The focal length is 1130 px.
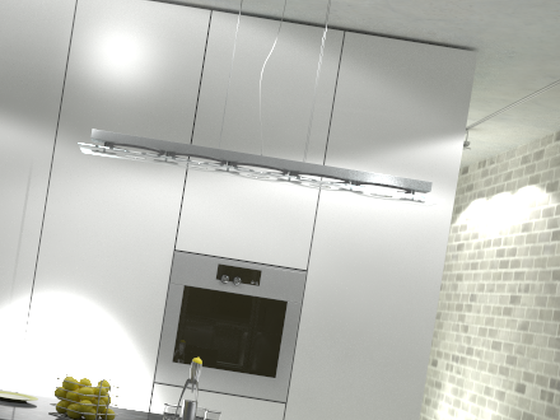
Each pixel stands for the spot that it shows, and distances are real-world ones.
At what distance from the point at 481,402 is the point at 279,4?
13.6 ft

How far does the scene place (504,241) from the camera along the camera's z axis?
8857mm

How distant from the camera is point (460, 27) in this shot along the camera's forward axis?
5.73m

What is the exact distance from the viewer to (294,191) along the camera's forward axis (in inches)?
234

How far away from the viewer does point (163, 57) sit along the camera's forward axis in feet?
19.4

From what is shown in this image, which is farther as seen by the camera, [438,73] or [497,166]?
[497,166]

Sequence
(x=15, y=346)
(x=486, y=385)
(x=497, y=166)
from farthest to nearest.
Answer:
1. (x=497, y=166)
2. (x=486, y=385)
3. (x=15, y=346)

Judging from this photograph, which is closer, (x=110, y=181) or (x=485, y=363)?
(x=110, y=181)

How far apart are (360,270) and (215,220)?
0.80 meters

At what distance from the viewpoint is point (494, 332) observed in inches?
342

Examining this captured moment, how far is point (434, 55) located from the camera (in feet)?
19.9

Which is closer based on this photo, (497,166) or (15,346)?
(15,346)

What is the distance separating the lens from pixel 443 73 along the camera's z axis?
239 inches

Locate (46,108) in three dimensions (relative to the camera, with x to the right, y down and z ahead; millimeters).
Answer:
(-1212, -527, 5832)

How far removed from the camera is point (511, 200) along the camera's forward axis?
8.88 metres

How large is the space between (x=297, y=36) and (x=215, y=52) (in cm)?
43

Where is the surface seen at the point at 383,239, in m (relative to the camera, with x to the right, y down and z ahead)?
(0.54, 0.16, 5.97)

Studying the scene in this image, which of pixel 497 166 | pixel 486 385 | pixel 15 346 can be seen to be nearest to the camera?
pixel 15 346

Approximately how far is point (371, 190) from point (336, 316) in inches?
57.2

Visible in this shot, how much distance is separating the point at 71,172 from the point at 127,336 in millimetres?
903

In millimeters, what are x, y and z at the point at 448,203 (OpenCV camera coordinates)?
(871, -31, 6023)

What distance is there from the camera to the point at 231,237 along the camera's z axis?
19.3 feet

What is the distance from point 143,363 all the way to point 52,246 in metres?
0.77
